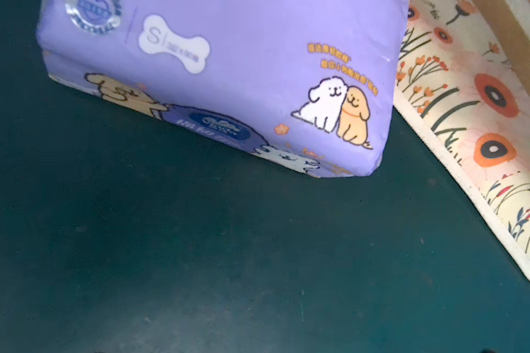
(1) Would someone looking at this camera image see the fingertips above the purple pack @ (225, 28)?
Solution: no
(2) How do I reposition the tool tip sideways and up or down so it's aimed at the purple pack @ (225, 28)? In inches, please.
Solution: left: 0.9 inches, up: 2.5 inches
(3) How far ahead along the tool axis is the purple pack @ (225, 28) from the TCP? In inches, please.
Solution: 2.5 inches
